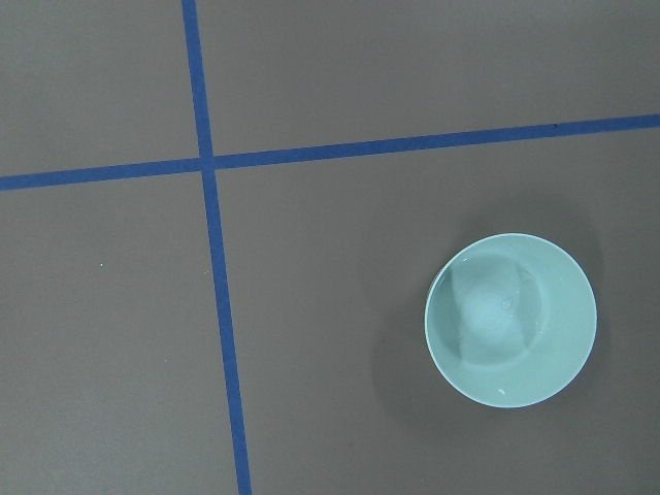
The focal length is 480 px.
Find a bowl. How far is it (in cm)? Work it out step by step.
Location: (509, 315)
Endpoints: (510, 233), (510, 406)
Apparent size = 406 - 233 = 173 px
Actual size ≈ 13.0 cm
Depth = focal length * actual size / apparent size = 480 * 13.0 / 173 = 36.1 cm
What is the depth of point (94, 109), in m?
0.36
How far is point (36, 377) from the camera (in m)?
0.36
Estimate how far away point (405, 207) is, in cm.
37.0
